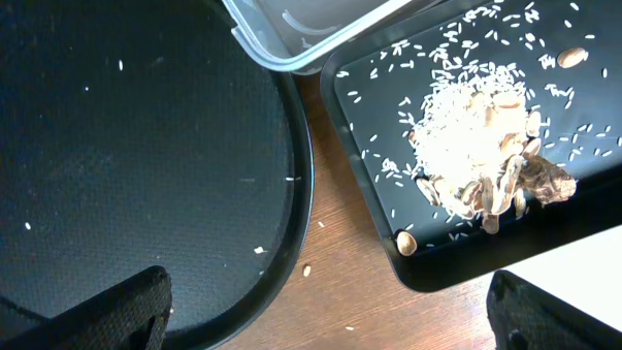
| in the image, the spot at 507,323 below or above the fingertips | below |
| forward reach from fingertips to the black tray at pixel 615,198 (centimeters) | 14.9 |
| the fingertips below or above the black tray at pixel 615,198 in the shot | below |
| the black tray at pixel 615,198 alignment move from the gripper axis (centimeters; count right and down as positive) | 21.9, 5.9 |
